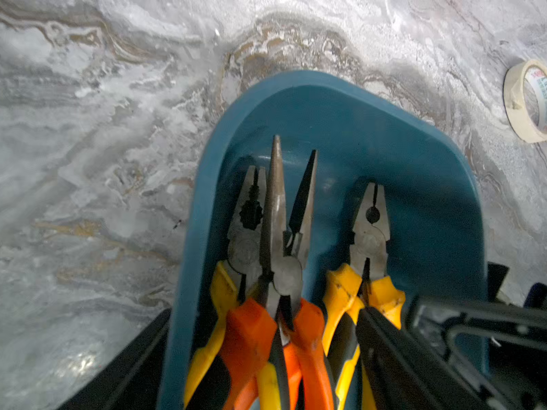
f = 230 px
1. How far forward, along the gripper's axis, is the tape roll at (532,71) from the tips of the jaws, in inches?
The tape roll at (532,71): 10.3 inches.
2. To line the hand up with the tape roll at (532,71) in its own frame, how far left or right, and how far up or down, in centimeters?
The alignment correction needed for the tape roll at (532,71) in the end effector's frame is 33.3 centimeters to the right and 8.5 centimeters up.
